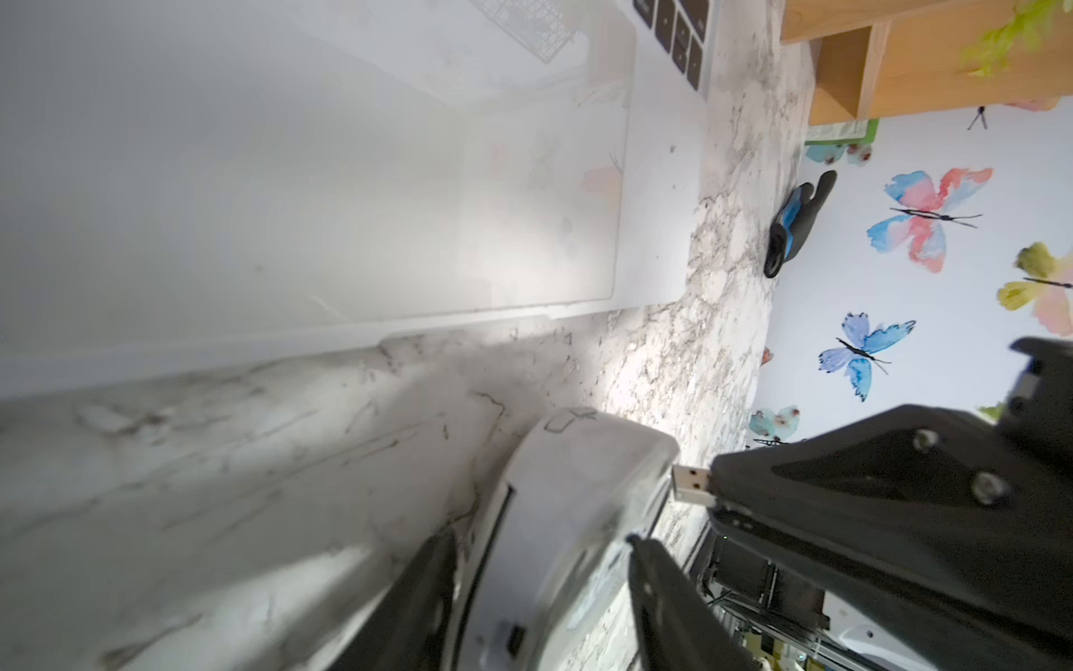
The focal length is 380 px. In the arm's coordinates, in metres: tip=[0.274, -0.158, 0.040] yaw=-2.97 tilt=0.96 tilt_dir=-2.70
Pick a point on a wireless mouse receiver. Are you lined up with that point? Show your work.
Wireless mouse receiver: at (694, 484)
Where the gripper would land if lowered straight down: (542, 555)
Offset right in the picture ≈ 0.030 m
Offset up in the picture ≈ 0.013 m
Picture right, in the arm's axes = (cos(yaw), sin(yaw)) = (cos(-2.97), sin(-2.97)) = (-0.985, -0.171)
Picture up, in the arm's axes = (-sin(yaw), cos(yaw)) = (0.171, -0.985)
Move = offset right × picture right + offset up × picture up = 0.030 × (-0.985, -0.171) + 0.013 × (0.171, -0.985) = (-0.027, -0.018) m
New position = tip + move = (0.274, -0.158) + (-0.027, -0.018) = (0.247, -0.176) m
Distance to move = √((-0.027)² + (-0.018)²) = 0.032 m
Lined up (within 0.02 m)? 0.032 ≥ 0.02, so no
